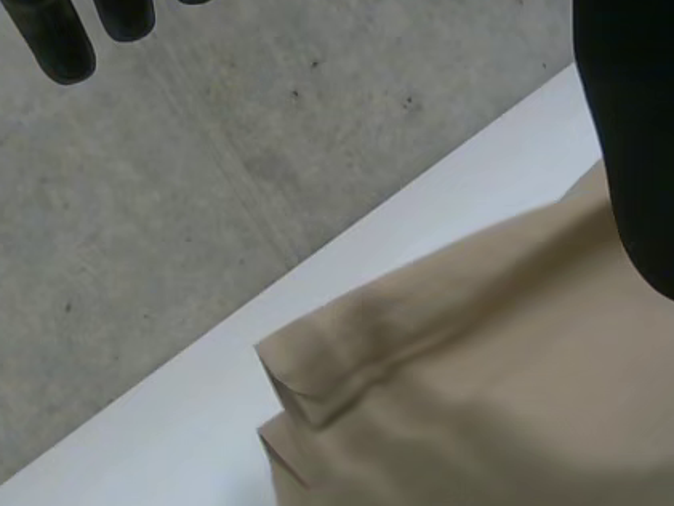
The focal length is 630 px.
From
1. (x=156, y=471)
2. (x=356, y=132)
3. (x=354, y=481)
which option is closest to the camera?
(x=354, y=481)

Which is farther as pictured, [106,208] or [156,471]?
[106,208]

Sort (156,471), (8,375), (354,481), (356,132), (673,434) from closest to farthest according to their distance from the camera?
(673,434), (354,481), (156,471), (8,375), (356,132)

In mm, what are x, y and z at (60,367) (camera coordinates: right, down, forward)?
(-262, 108, 589)

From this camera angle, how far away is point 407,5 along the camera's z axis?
69.7 cm

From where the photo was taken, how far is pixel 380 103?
0.693 m

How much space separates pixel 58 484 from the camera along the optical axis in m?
0.492

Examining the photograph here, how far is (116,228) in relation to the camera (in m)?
0.598

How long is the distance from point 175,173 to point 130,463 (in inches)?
11.19

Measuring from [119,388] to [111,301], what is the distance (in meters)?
0.085

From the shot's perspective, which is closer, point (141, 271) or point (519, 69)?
point (141, 271)

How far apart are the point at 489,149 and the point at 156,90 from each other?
33.9 cm

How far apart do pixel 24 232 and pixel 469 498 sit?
1.583ft

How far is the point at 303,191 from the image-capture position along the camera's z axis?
668 millimetres

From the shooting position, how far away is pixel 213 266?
0.637 metres

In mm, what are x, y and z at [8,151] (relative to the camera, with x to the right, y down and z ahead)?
(-301, -93, 557)

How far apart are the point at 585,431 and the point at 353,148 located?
48.6 centimetres

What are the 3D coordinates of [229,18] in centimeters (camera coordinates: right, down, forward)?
(-10.9, -23.9, 62.4)

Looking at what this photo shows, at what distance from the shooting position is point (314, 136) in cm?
66.8

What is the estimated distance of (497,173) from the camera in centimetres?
55.4

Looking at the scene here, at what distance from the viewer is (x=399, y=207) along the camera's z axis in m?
0.641

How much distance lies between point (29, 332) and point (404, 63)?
47.9 centimetres

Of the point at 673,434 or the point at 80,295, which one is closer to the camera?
the point at 673,434
